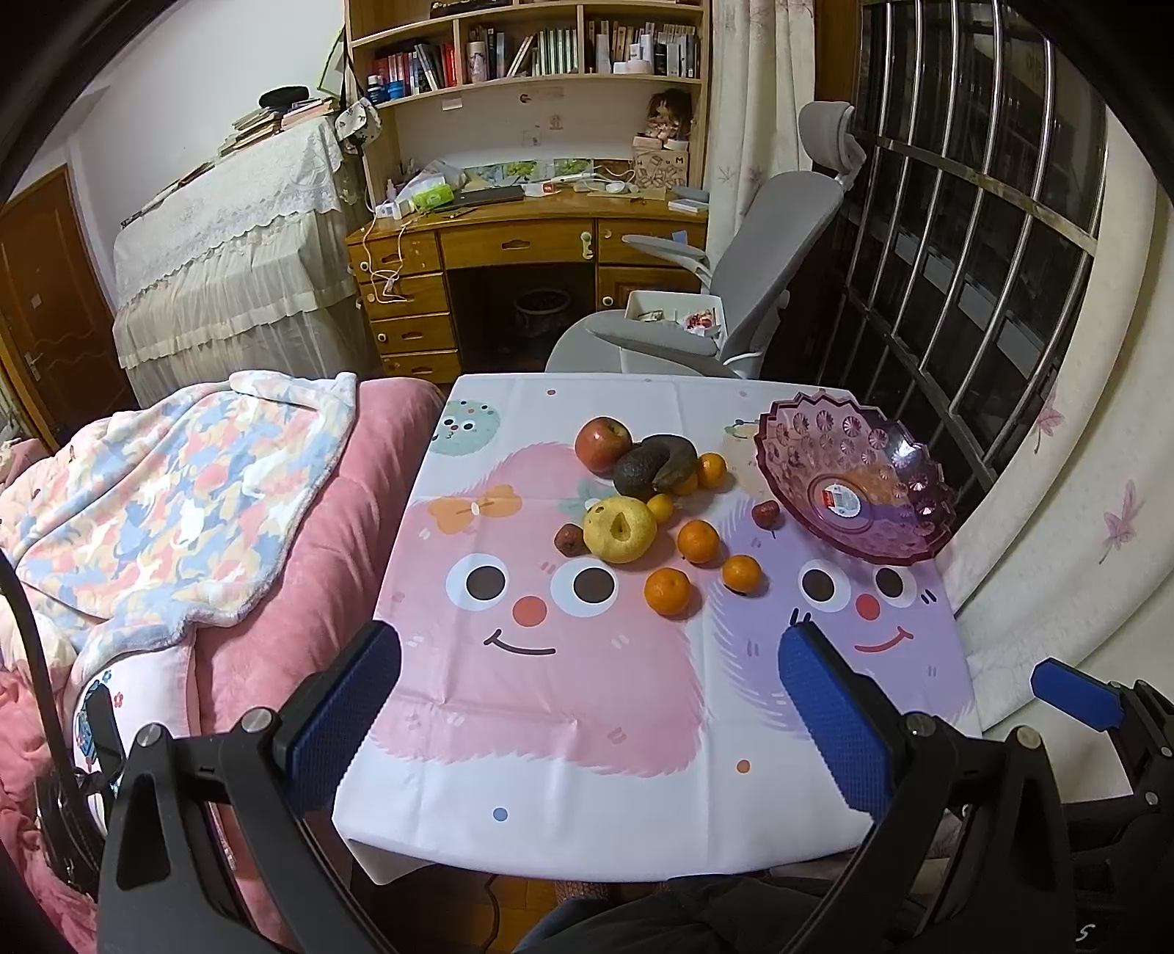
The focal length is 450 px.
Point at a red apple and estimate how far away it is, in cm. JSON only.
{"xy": [605, 439], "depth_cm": 51.7}
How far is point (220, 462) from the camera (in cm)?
76.5
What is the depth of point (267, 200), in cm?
104.3
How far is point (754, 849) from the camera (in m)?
0.28
